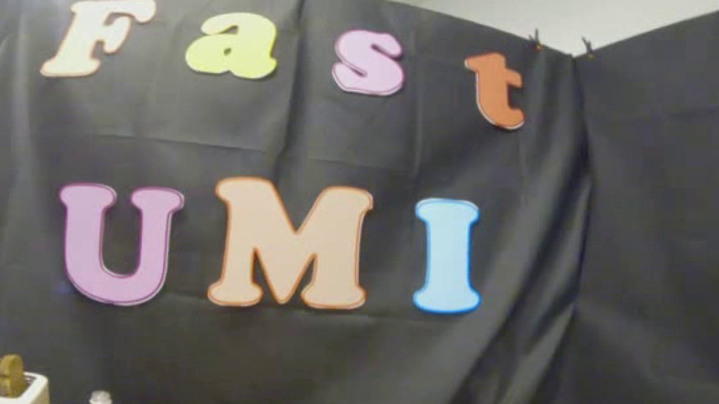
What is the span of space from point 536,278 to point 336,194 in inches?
21.08

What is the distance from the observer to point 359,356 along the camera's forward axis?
0.847 meters

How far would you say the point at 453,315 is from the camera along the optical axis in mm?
918

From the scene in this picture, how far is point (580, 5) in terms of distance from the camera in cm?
124.4

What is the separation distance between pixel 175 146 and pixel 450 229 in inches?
25.45

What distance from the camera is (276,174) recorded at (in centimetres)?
92.0

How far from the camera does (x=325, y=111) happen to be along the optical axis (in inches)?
38.81

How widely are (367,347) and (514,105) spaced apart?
82.3cm

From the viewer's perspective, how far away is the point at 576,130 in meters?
1.107

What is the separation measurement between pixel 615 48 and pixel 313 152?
3.194ft

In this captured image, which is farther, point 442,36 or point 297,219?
point 442,36

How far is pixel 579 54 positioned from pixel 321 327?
1256mm

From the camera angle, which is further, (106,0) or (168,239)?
(106,0)

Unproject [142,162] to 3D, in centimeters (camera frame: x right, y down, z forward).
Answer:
(-46.3, -11.1, 85.3)

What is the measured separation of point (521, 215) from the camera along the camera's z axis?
101.6 centimetres

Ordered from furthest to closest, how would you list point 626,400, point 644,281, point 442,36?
1. point 442,36
2. point 644,281
3. point 626,400

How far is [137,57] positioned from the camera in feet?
2.990

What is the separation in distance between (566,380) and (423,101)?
34.43 inches

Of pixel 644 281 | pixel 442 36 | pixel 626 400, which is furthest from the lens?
pixel 442 36

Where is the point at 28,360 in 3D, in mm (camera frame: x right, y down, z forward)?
(-705, 374, 668)

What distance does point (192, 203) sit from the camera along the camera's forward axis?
33.68 inches

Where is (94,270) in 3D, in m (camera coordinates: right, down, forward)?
(-0.547, 0.152, 0.769)

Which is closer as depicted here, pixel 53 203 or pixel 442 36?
pixel 53 203
